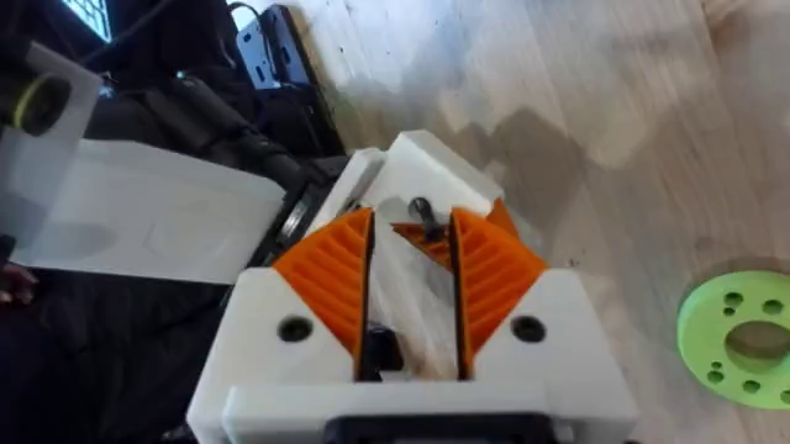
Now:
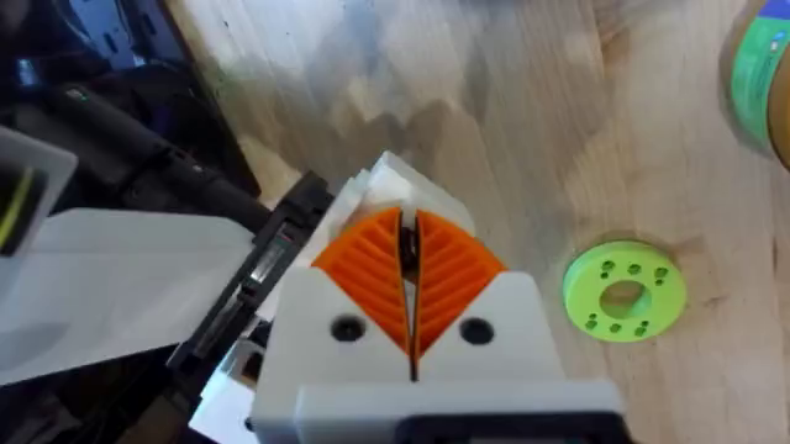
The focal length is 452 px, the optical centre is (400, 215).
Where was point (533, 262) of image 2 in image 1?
[639, 289]
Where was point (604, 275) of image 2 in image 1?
[728, 311]
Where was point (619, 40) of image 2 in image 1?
[732, 23]
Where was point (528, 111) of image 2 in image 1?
[624, 112]
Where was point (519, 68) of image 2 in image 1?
[610, 65]
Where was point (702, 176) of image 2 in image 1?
out of view
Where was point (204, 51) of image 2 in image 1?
[324, 74]
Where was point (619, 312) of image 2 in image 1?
[756, 367]
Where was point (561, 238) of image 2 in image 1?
[672, 263]
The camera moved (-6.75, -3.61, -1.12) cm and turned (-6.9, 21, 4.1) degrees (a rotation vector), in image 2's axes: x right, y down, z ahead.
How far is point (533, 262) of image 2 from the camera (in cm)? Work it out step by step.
Same point in image 1: (639, 289)
Lens distortion: small
With the camera's turn undone = (639, 289) rotated by (6.9, -21, -4.1) degrees = (455, 219)
Shift in x = 455 - 533 = -78 px
Pixels from centre = 455 - 400 = 55 px
Depth = (focal length * move right - pixels from centre * move ahead) / shift = (452 * (-6.75) - 55 * (-1.12)) / (-78) = (-3051 - (-61.6)) / (-78) = -2989.4 / (-78) = 38.3 cm
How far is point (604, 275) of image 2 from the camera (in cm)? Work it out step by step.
Same point in image 1: (728, 311)
Lens distortion: small
With the camera's turn undone = (728, 311) rotated by (6.9, -21, -4.1) degrees = (521, 230)
Shift in x = 521 - 604 = -83 px
Pixels from centre = 521 - 400 = 121 px
Depth = (focal length * move right - pixels from centre * move ahead) / shift = (452 * (-6.75) - 121 * (-1.12)) / (-83) = (-3051 - (-135.52)) / (-83) = -2915.48 / (-83) = 35.1 cm
